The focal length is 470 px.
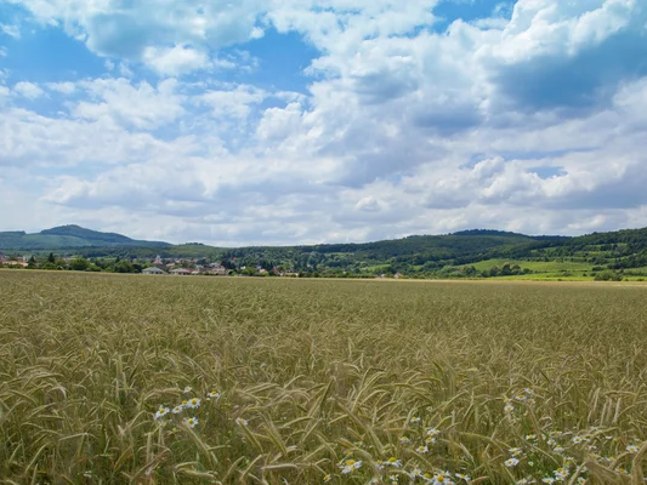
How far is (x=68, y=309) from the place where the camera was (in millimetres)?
9592

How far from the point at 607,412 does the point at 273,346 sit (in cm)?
395

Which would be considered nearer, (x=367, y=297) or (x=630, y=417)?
(x=630, y=417)

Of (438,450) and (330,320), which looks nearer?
(438,450)

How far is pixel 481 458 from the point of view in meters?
3.05

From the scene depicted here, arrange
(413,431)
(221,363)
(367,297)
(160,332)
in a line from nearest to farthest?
(413,431) < (221,363) < (160,332) < (367,297)

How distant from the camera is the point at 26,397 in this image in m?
3.48

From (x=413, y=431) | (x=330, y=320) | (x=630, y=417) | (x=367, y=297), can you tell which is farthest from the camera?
(x=367, y=297)

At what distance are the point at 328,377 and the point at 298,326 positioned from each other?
18.4 feet

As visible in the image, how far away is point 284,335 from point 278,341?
101 cm

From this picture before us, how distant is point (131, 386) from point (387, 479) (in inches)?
97.4

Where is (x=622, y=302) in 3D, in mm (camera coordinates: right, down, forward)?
(14732, 2983, 22769)

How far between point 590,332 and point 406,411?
10.0m

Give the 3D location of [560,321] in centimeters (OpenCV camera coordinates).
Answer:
(706, 238, 1381)

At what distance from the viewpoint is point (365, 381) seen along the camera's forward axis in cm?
413

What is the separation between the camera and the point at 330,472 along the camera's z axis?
3145 millimetres

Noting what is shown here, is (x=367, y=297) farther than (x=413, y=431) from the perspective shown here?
Yes

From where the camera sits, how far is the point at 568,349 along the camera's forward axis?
31.5ft

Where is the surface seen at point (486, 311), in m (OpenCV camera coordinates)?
(5.56, 2.36, 15.87)

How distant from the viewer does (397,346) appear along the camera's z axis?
25.6ft

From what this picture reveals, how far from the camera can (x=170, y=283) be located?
26.6 m

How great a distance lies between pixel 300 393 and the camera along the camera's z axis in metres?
3.57

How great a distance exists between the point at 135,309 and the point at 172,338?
3.63m
